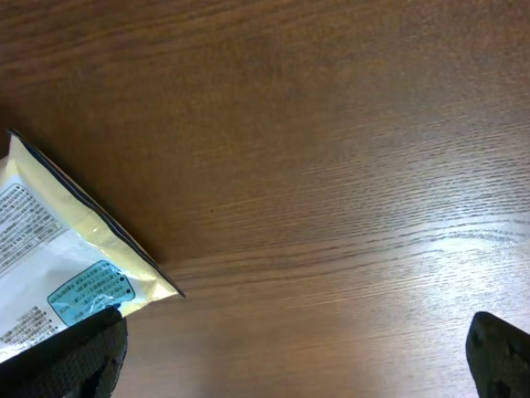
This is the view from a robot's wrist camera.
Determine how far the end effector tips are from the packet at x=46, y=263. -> 20.7 cm
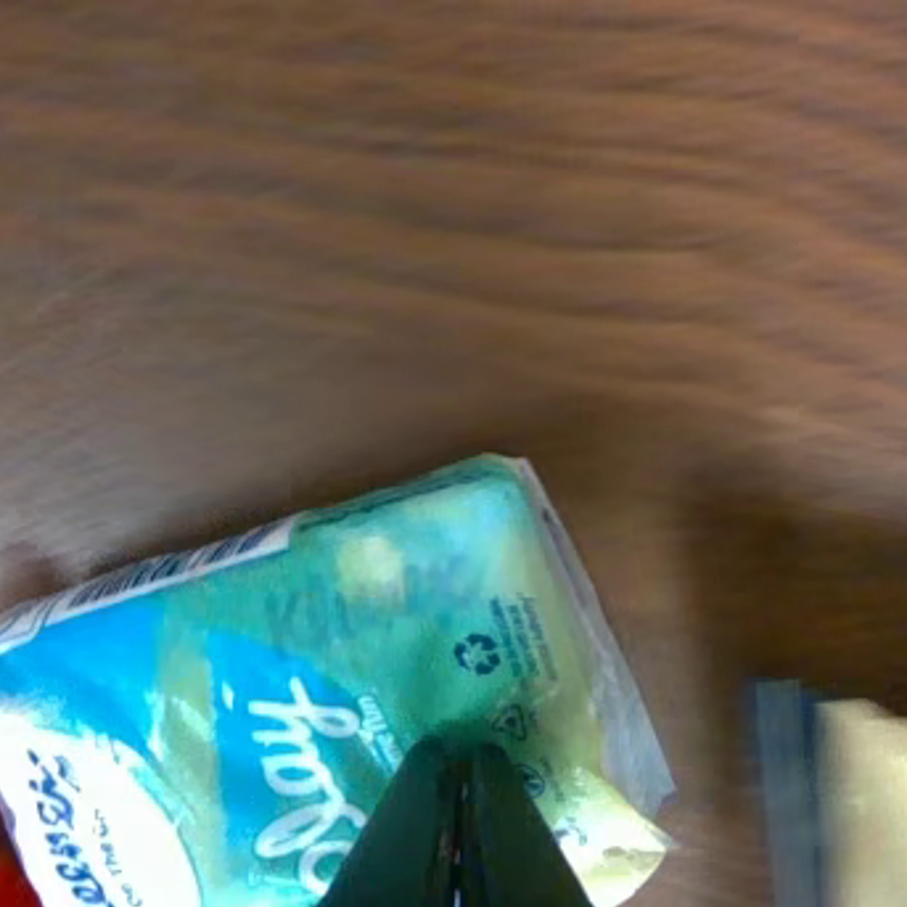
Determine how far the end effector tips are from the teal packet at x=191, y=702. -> 3.0 cm
